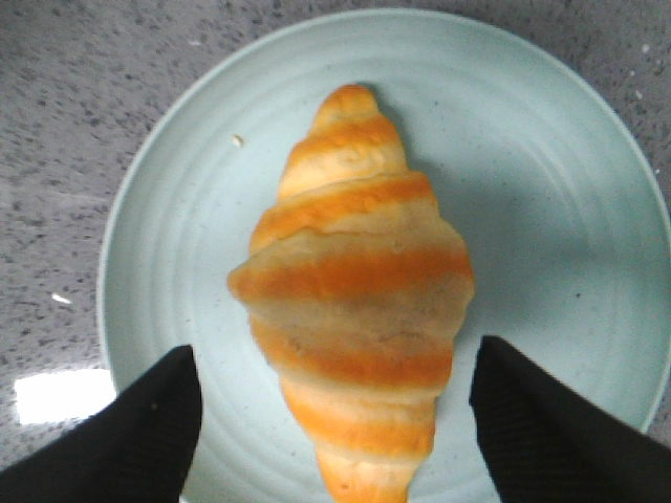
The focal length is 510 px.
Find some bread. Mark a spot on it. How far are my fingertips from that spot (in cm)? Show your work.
Where the fingertips would meet: pixel (342, 379), depth ≈ 11.7 cm
Bread: pixel (352, 285), depth ≈ 15.8 cm
Ahead = object depth - fingertip depth = 15.8 - 11.7 = 4.1 cm
Right of the fingertips ≈ 0.3 cm
Down from the fingertips ≈ -1.8 cm
Total distance = √(ahead² + right² + down²) = √(4.1² + 0.3² + (-1.8)²) = 4.5 cm
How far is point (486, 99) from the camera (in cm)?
20.0
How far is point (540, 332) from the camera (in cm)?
20.7
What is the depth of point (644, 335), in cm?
18.9
